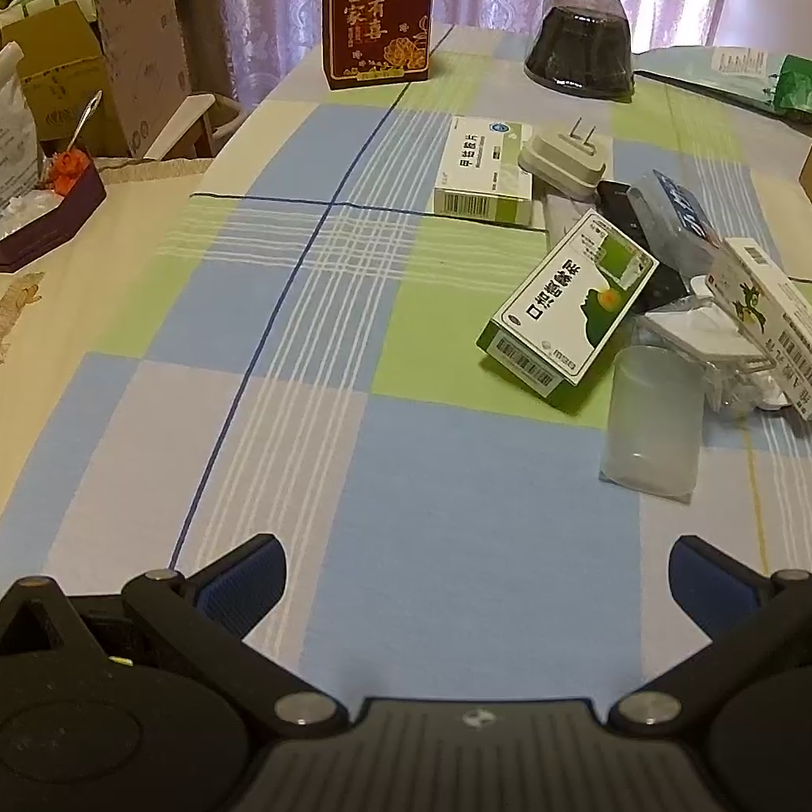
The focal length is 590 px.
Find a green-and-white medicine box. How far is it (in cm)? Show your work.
Location: (481, 183)
Opposite edges: (440, 163), (531, 176)
Span in the image = √((531 - 440)² + (176 - 163)²) = 92 px
True span ≈ 6.9 cm
Depth = focal length × true span / span in the image = 590 × 6.9 / 92 = 44.2 cm
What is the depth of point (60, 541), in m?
0.240
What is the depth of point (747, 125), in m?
0.585
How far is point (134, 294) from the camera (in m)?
0.349
